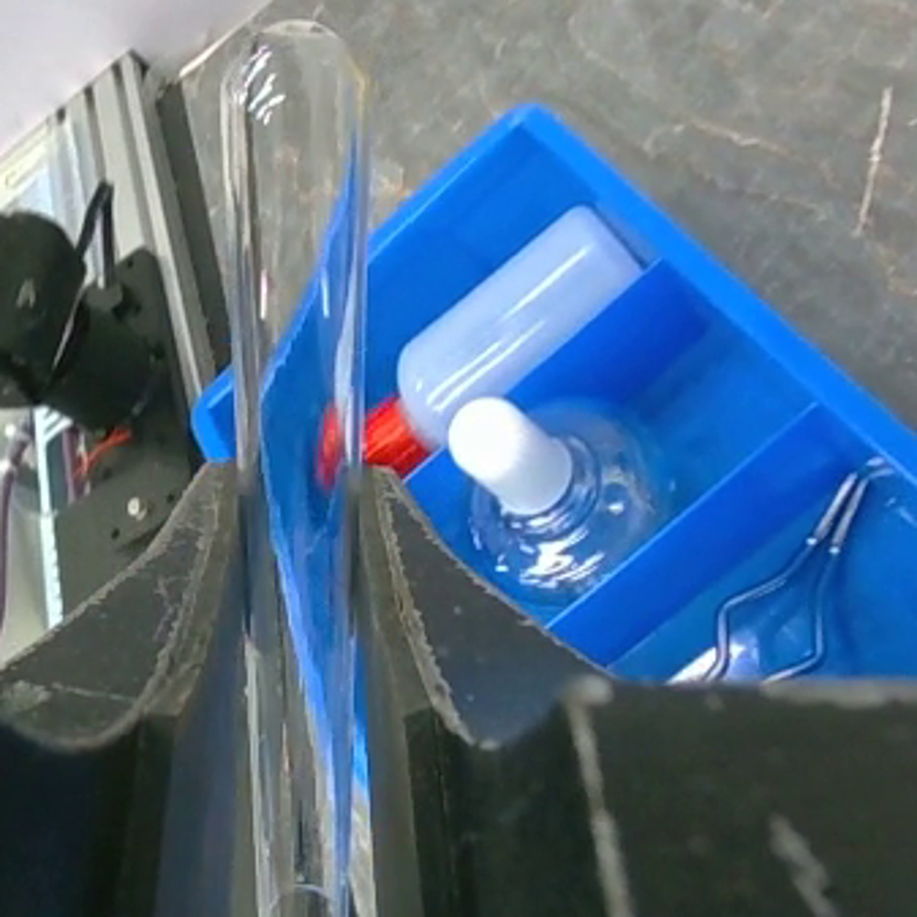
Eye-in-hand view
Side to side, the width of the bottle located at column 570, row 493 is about 7cm.
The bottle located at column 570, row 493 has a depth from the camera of 36cm.
